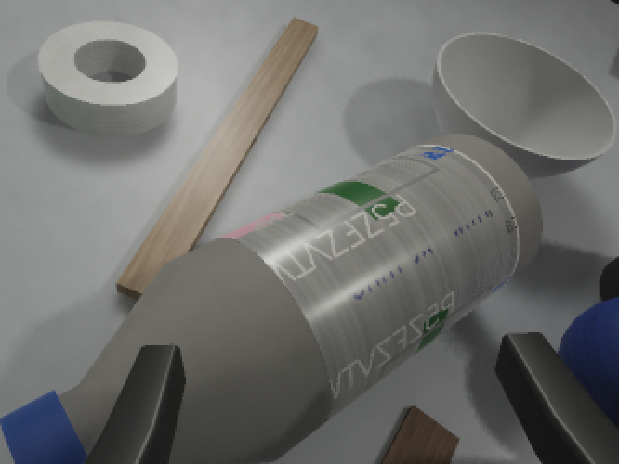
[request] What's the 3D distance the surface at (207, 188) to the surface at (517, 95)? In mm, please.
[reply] 190
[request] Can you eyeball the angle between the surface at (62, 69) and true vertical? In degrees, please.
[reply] 90
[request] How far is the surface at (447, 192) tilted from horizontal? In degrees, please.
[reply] 1
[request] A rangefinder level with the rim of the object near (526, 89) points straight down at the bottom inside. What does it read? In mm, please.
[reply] 41
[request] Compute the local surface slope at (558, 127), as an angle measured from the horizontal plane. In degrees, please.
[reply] 55
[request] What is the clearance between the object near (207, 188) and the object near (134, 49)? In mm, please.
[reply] 27
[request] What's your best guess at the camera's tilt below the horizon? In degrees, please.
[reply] 52
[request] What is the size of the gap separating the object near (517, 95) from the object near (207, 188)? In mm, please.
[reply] 75
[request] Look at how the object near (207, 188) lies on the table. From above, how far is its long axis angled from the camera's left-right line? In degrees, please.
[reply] 73
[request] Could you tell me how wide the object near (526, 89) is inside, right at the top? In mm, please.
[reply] 91
